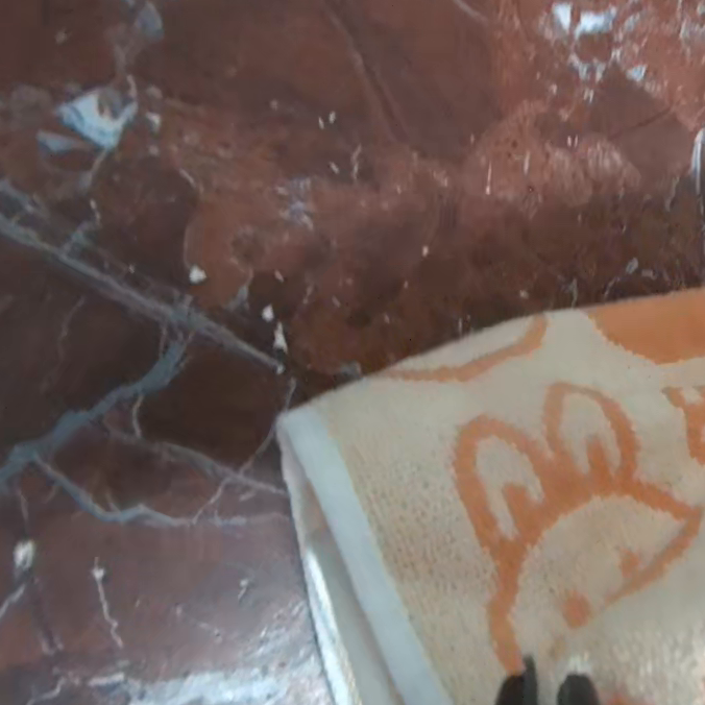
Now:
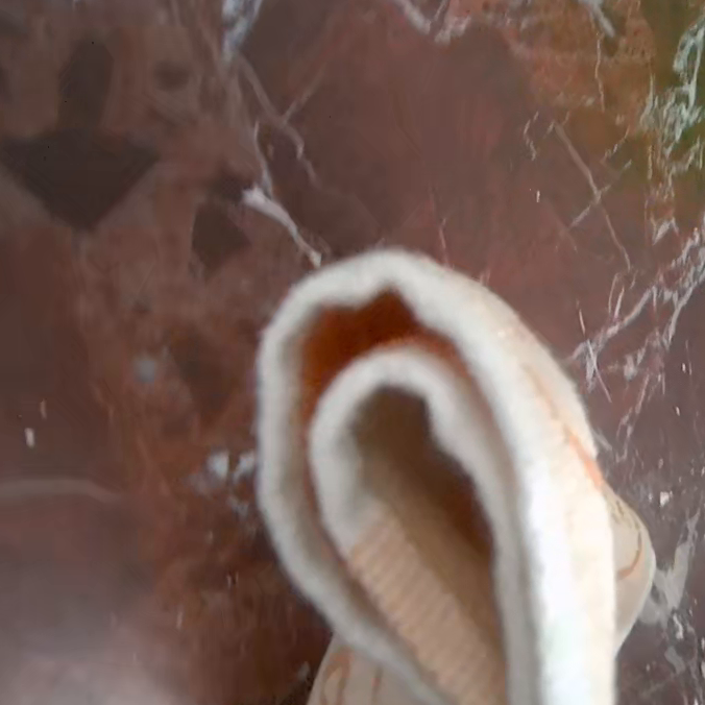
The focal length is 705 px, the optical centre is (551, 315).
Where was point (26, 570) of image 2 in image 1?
[403, 59]
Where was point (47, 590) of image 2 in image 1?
[419, 86]
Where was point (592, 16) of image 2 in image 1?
out of view
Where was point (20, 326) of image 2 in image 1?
out of view
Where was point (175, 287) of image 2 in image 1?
out of view
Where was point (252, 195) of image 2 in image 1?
out of view
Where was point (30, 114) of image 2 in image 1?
out of view
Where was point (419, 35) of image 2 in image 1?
out of view
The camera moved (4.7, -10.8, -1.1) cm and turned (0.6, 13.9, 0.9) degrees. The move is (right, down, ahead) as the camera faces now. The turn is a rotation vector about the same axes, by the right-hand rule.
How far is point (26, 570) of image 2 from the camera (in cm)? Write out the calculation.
Match in image 1: (403, 59)
Lens distortion: small, but non-square pixels can throw off triangulation
Depth by eye ≈ 16.1 cm
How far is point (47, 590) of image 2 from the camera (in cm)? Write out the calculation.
Match in image 1: (419, 86)
Lens distortion: small, but non-square pixels can throw off triangulation
Depth by eye ≈ 16.4 cm
